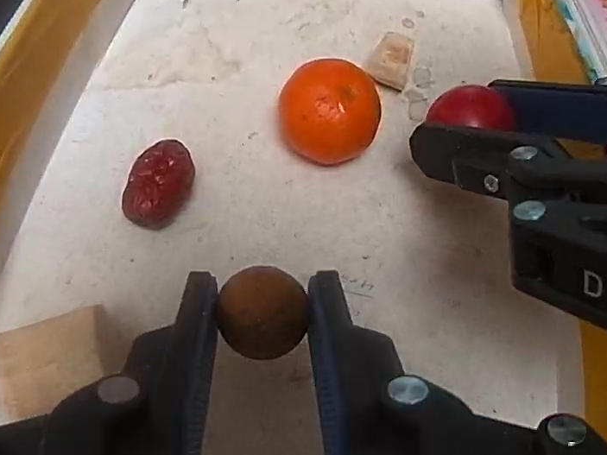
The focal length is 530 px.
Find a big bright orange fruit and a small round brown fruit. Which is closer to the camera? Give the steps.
Big bright orange fruit: pixel (327, 104), depth: about 16.8 cm
Small round brown fruit: pixel (260, 310), depth: about 10.8 cm
Compare the depths: 10.8 < 16.8
Closer to the camera: small round brown fruit
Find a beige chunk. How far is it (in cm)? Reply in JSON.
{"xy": [389, 60], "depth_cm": 19.8}
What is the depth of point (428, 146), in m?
0.16
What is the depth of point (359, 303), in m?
0.15
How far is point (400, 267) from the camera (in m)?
0.16
